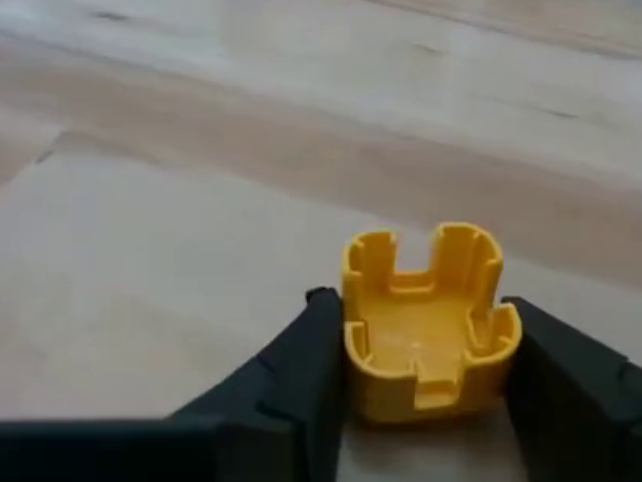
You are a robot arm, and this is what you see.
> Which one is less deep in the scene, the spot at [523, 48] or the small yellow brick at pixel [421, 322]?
the small yellow brick at pixel [421, 322]
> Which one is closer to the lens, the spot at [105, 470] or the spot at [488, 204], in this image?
the spot at [105, 470]
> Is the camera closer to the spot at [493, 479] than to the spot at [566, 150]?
yes
